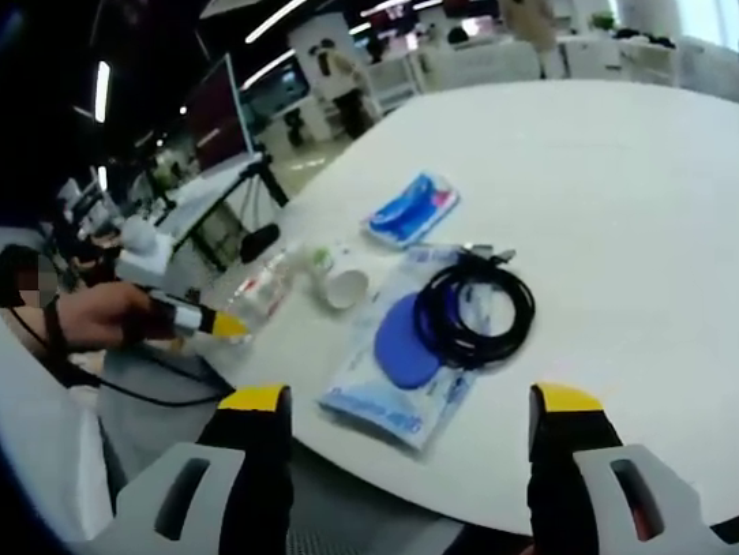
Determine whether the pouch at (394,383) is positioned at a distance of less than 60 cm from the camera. Yes.
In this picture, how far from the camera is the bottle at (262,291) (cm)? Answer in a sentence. From where the picture was taken, the bottle at (262,291) is about 37.0 cm away.
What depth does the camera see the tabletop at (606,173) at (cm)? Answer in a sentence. Seen from the camera, the tabletop at (606,173) lies at a depth of 29.9 cm.
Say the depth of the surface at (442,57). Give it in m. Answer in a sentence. In camera coordinates, the surface at (442,57) has a depth of 0.927 m.
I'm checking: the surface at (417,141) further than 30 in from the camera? No.
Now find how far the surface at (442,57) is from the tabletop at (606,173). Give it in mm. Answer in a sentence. The segment joining the tabletop at (606,173) and the surface at (442,57) has a length of 994 mm.
